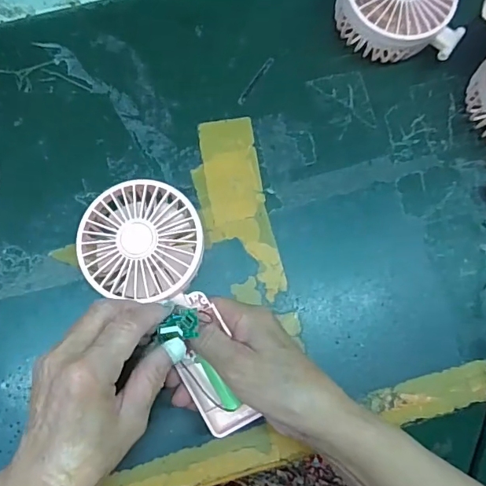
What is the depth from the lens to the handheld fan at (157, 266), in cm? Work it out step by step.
Edges: (136, 179), (216, 438)
Actual size across the view ~ 18.0 cm
Apparent size = sqrt((216 - 136)**2 + (438 - 179)**2) = 271 px
Focal length ~ 470 px
Depth = focal length * actual size / apparent size = 470 * 18.0 / 271 = 31.2 cm
